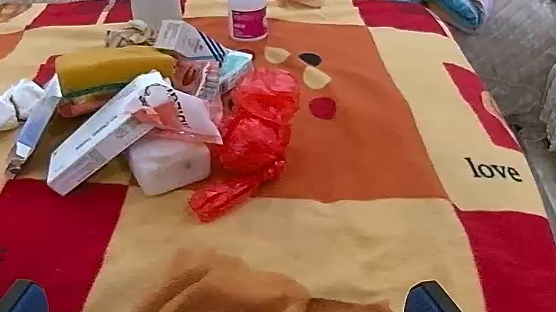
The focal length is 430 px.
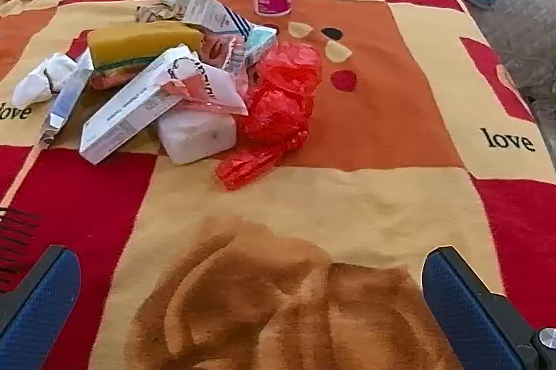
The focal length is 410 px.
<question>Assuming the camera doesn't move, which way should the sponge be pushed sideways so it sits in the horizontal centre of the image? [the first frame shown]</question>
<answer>right</answer>
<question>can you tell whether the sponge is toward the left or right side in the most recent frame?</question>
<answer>left</answer>
